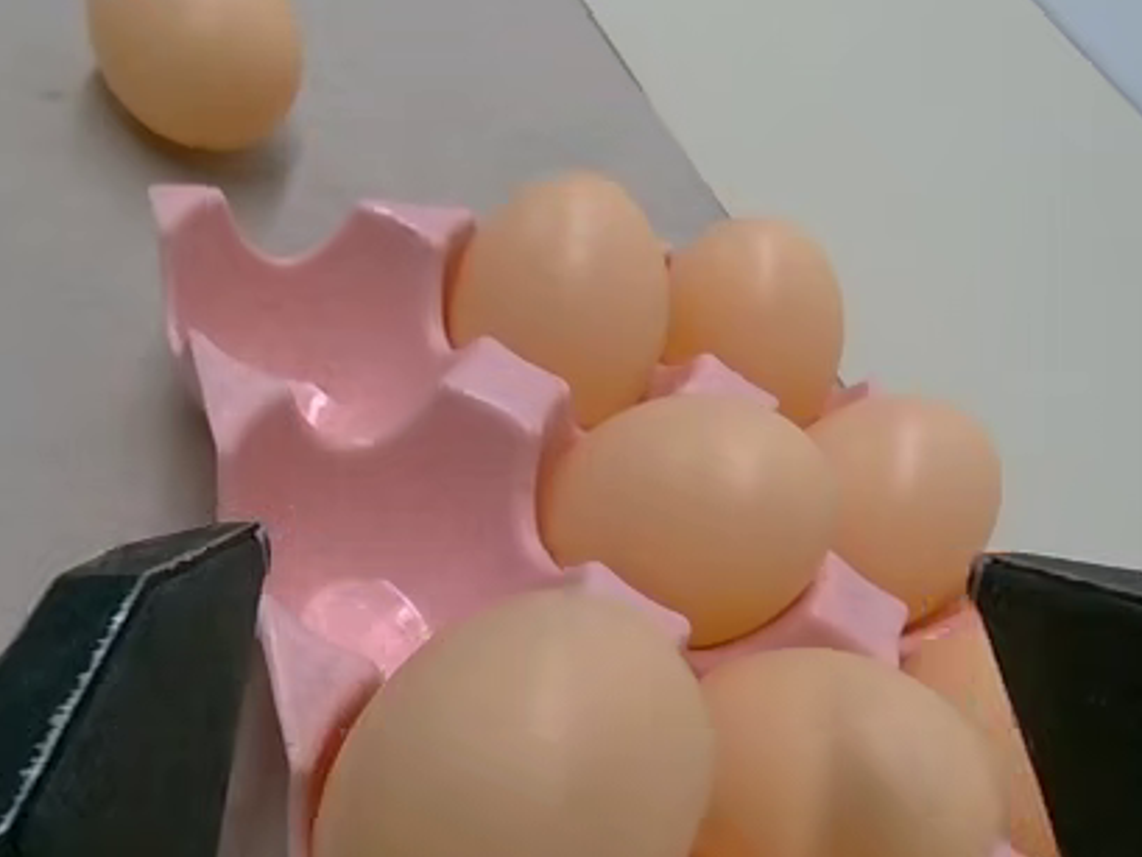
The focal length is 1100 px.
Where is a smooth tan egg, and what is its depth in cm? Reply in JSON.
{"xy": [512, 805], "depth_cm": 11.1}
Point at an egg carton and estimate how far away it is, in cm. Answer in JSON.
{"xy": [386, 450], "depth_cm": 16.7}
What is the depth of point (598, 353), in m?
0.188
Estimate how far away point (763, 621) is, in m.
0.164
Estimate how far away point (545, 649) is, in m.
0.119
